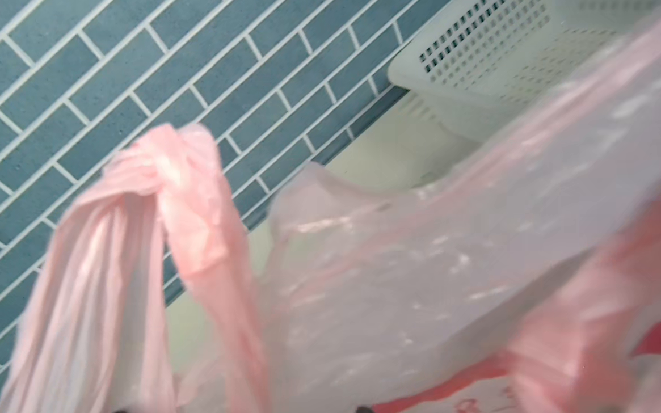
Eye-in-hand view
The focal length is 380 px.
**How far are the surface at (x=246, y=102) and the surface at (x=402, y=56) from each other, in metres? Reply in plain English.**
The segment joining the surface at (x=246, y=102) and the surface at (x=402, y=56) has a length of 0.205m.

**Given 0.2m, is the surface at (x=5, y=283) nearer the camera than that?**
No.

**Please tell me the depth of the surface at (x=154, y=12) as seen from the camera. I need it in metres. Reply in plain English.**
Seen from the camera, the surface at (x=154, y=12) lies at a depth of 0.409m.

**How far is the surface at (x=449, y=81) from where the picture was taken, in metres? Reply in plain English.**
By my estimate, the surface at (x=449, y=81) is 0.520m from the camera.

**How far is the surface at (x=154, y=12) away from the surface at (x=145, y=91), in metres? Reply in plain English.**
distance from the surface at (x=154, y=12) to the surface at (x=145, y=91) is roughly 0.088m

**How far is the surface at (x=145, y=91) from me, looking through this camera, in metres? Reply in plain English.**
The surface at (x=145, y=91) appears at a camera distance of 0.439m.

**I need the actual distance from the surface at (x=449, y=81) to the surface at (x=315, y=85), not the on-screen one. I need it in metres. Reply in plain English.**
The Euclidean distance from the surface at (x=449, y=81) to the surface at (x=315, y=85) measures 0.173m.

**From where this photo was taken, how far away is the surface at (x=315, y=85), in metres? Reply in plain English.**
The camera depth at the surface at (x=315, y=85) is 0.565m.

